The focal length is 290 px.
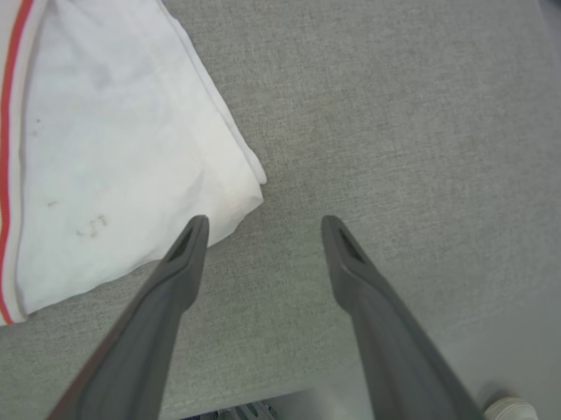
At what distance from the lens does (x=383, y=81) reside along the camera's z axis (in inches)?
6.13

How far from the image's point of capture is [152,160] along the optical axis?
0.430 ft

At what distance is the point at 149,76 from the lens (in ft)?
0.434

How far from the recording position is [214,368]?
139 millimetres

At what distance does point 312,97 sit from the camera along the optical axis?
14.8cm

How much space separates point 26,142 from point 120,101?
46 millimetres

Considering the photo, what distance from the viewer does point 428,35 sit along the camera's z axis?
16.3cm

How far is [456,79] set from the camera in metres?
0.165

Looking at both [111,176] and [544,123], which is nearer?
[111,176]

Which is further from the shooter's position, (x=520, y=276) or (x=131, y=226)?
(x=520, y=276)

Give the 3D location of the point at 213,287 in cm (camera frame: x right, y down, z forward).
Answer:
(-3.3, 3.8, 13.7)

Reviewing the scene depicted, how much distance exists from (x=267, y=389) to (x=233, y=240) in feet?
0.259

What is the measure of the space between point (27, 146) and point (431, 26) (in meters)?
0.219

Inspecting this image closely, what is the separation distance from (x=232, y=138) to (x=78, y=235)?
84mm

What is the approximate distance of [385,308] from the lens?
0.073m

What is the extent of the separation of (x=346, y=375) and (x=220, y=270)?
0.088 metres

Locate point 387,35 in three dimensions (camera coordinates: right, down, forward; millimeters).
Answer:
(59, -96, 158)

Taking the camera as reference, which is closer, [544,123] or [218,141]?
[218,141]

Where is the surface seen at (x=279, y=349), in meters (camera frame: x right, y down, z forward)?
(-0.001, 0.071, 0.145)

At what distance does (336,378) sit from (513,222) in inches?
5.21

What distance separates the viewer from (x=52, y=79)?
12.1cm
